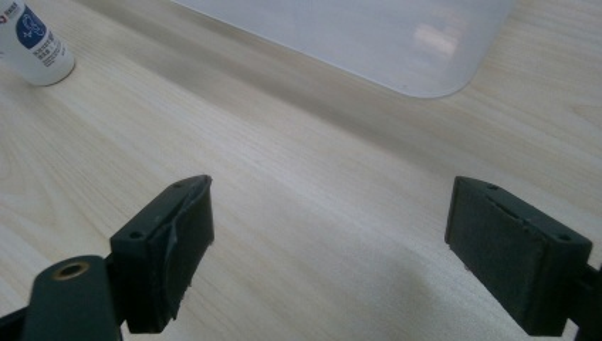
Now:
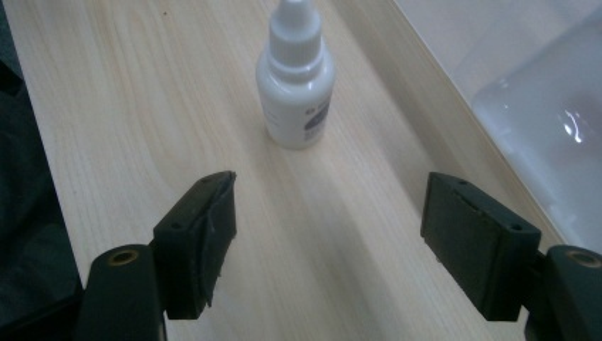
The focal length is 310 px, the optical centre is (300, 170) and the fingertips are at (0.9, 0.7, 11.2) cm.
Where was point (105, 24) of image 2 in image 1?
out of view
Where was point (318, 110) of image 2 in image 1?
[14, 13]
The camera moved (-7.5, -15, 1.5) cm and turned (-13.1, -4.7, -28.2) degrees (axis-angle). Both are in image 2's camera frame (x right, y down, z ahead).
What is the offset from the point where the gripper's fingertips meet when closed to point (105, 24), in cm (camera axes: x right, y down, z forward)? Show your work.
Match in image 1: out of view, so can't triangulate
Depth by eye ≈ 17.9 cm
Right of the camera ≈ -11.4 cm
Down from the camera ≈ -8.5 cm
Offset = (right, down, depth) - fingertips = (-11.4, -8.5, 17.9) - (0.9, 0.7, 11.2) = (-12.3, -9.2, 6.7) cm
If I closed now, would that point be between the fingertips? no
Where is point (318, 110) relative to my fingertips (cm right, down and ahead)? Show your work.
Match in image 1: (14, 13)
Lens distortion: small
Without the rotation = (14, 13) rotated by (13.1, 4.7, 28.2) degrees = (142, -211)
Parallax in y = -211 - 110 = -321 px
Pixels from centre = -211 - 170 = -381 px
Depth = (focal length × move down - pixels from centre × move ahead) / parallax = (310 × (-15) - (-381) × 1.5) / (-321) = (-4650 - (-571.5)) / (-321) = -4078.5 / (-321) = 12.7 cm
Right of the camera = (x - centre x) × depth / focal length = (318 - 300) × 12.7 / 310 = 0.7 cm
Down from the camera = (y - centre y) × depth / focal length = (110 - 170) × 12.7 / 310 = -2.5 cm
Offset = (right, down, depth) - fingertips = (0.7, -2.5, 12.7) - (0.9, 0.7, 11.2) = (-0.2, -3.2, 1.5) cm
If I closed now, would that point be between the fingertips? no
